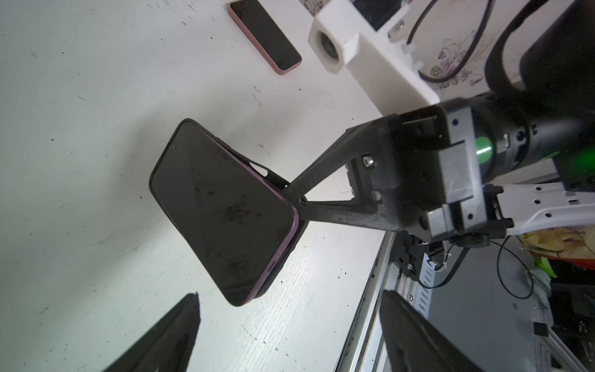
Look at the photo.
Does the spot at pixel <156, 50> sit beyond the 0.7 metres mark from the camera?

No.

